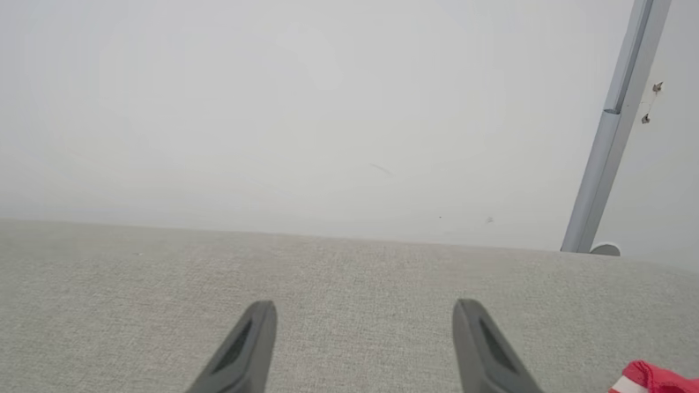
Please tell me the depth of the point at 42,300 as seen from the camera. Roughly is fine. 32 cm.
Please tell me the depth of the point at 32,16 as seen from the camera. Roughly is fine. 51 cm.
Please tell me the depth of the point at 190,180 as seen from the camera. Roughly is fine. 59 cm.
Please tell me the depth of the point at 23,104 as seen from the camera. Roughly is fine. 56 cm.
Please tell me the depth of the point at 409,248 as seen from the camera. Roughly is fine. 38 cm.
Please tell me the depth of the point at 686,20 as seen from the camera. Roughly is fine. 49 cm.
